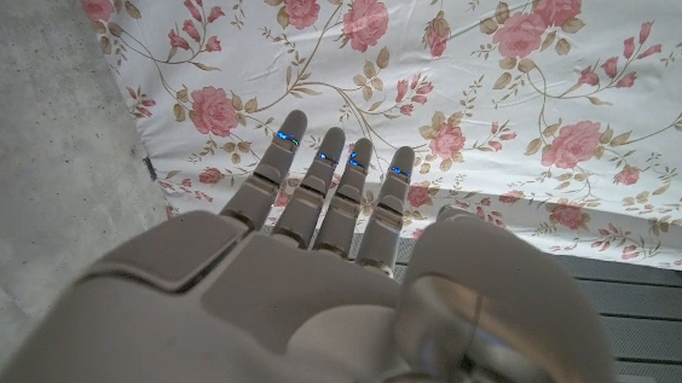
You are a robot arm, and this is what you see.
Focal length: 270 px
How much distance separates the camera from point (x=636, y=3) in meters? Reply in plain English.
0.342 metres from the camera.

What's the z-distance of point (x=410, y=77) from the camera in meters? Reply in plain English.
0.404 metres from the camera.

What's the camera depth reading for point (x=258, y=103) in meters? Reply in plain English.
The depth is 0.439 metres.

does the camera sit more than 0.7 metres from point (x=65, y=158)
nope

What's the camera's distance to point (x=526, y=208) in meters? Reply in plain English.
Roughly 0.550 metres from the viewpoint.

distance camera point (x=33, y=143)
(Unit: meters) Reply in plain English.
I'd say 0.425 metres.

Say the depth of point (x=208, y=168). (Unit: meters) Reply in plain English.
About 0.512 metres from the camera.

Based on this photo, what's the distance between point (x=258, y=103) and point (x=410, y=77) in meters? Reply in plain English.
Best guess: 0.243 metres.

